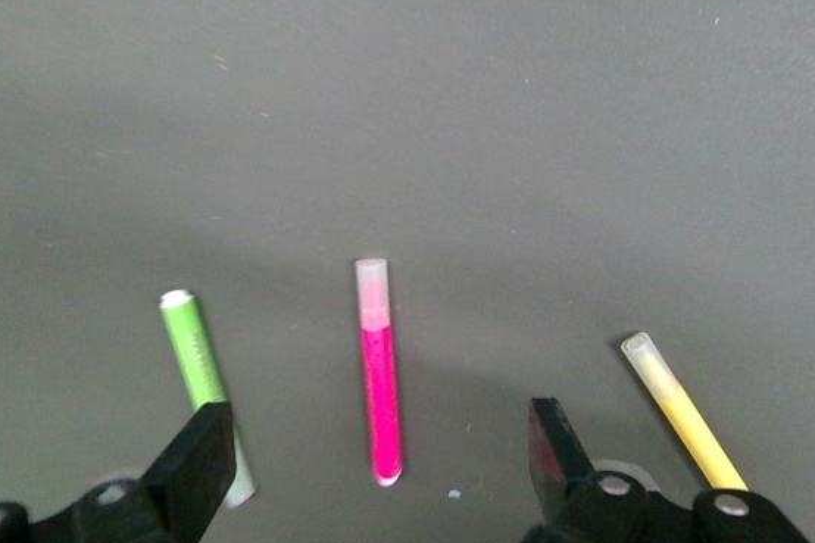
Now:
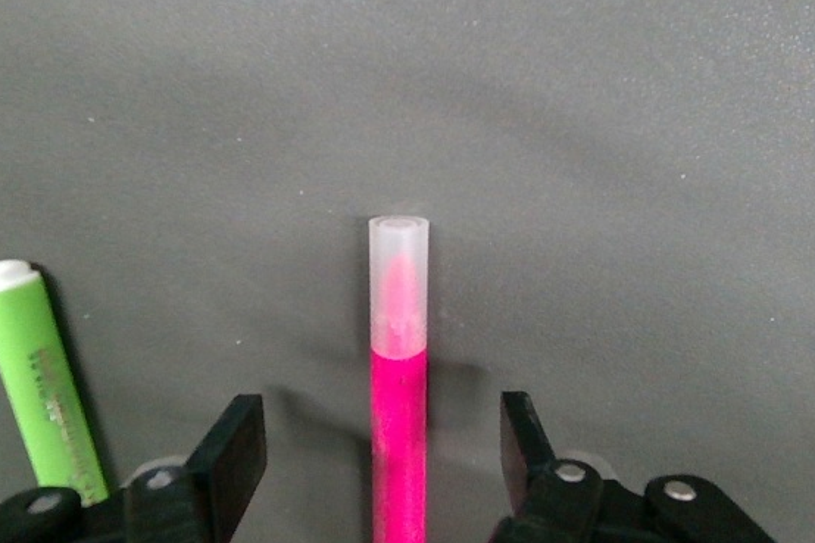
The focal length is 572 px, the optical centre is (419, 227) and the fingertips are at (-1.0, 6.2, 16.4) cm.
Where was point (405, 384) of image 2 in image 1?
[380, 343]
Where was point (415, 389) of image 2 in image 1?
[385, 345]
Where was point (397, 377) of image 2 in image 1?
[375, 339]
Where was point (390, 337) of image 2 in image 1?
[369, 320]
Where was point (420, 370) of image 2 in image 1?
[387, 335]
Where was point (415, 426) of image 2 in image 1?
[386, 367]
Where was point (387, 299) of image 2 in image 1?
[366, 301]
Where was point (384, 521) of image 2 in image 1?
[376, 440]
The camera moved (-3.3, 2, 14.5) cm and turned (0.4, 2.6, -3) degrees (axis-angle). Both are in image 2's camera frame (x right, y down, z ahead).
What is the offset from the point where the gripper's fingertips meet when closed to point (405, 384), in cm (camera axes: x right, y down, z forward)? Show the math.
Match in image 1: (380, 343)
Lens distortion: small
Without the rotation = (380, 343) rotated by (-0.4, -2.6, 3) degrees = (348, 345)
Disparity in x = 348 − 405 = -57 px
Pixels from centre = 348 − 419 = -71 px
Depth = (focal length × move right − pixels from centre × move ahead) / disparity = (572 × (-3.3) − (-71) × 14.5) / (-57) = (-1887.6 − (-1029.5)) / (-57) = -858.1 / (-57) = 15.1 cm
Right of the camera = (x − centre x) × depth / focal length = (405 − 419) × 15.1 / 572 = -0.4 cm
Down from the camera = (y − centre y) × depth / focal length = (384 − 227) × 15.1 / 572 = 4.1 cm
From the fingertips = (right, down, depth) − fingertips = (-0.4, 4.1, 15.1) − (-1.0, 6.2, 16.4) = (0.6, -2.1, -1.3) cm
Between the fingers? no
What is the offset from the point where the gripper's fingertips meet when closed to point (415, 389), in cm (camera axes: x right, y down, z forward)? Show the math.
Match in image 1: (385, 345)
Lens distortion: small
Without the rotation = (385, 345) rotated by (-0.4, -2.6, 3) degrees = (353, 347)
Disparity in x = 353 − 415 = -62 px
Pixels from centre = 353 − 419 = -66 px
Depth = (focal length × move right − pixels from centre × move ahead) / disparity = (572 × (-3.3) − (-66) × 14.5) / (-62) = (-1887.6 − (-957)) / (-62) = -930.6 / (-62) = 15.0 cm
Right of the camera = (x − centre x) × depth / focal length = (415 − 419) × 15.0 / 572 = -0.1 cm
Down from the camera = (y − centre y) × depth / focal length = (389 − 227) × 15.0 / 572 = 4.2 cm
From the fingertips = (right, down, depth) − fingertips = (-0.1, 4.2, 15.0) − (-1.0, 6.2, 16.4) = (0.9, -2.0, -1.4) cm
Between the fingers? no
